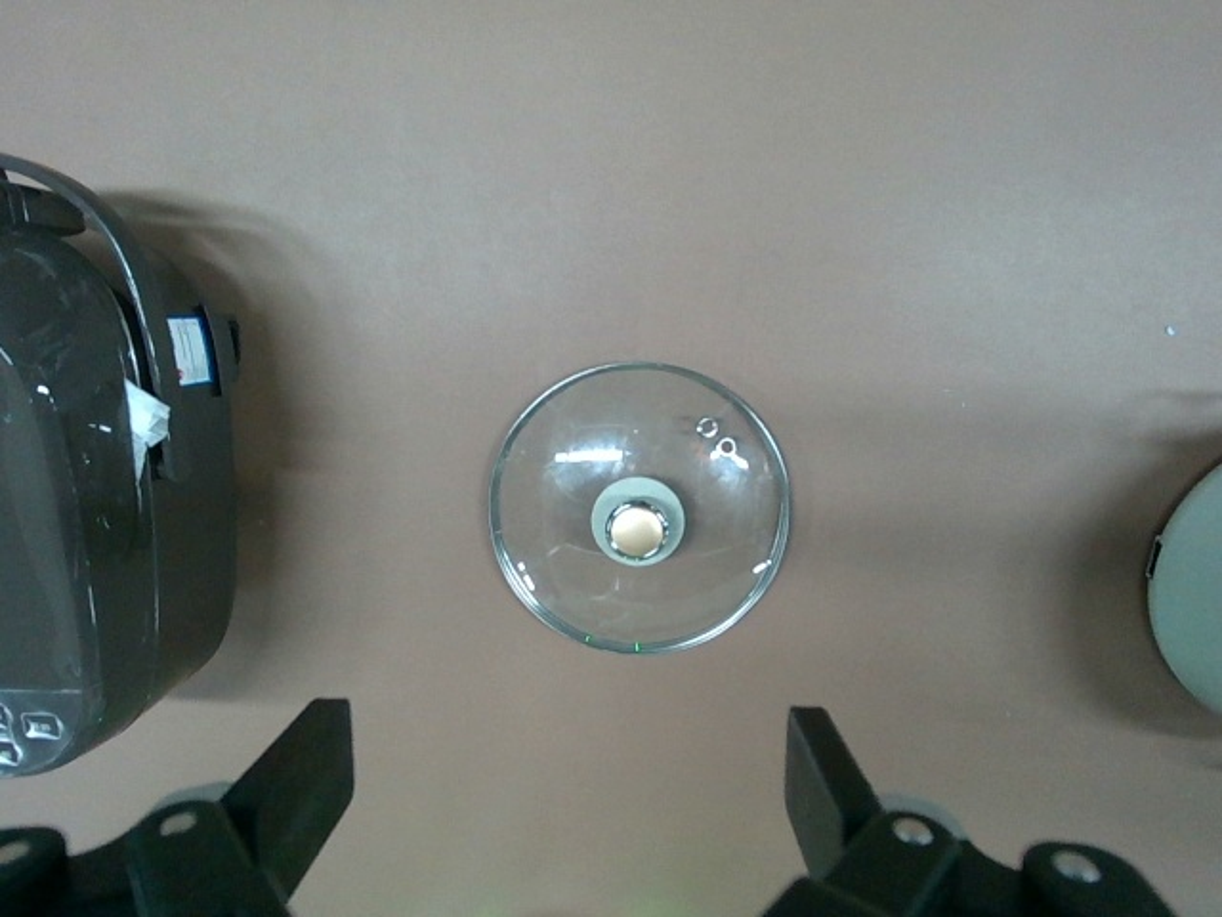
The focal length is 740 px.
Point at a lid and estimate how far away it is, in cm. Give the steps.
Location: (638, 511)
Edge pixels: (491, 508), (789, 508)
Apparent size = 789 - 491 = 298 px
Real size ≈ 23.7 cm
Depth = focal length * real size / apparent size = 740 * 23.7 / 298 = 58.9 cm
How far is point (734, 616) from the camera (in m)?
0.60
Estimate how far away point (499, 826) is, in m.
0.65
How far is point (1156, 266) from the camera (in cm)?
54.8
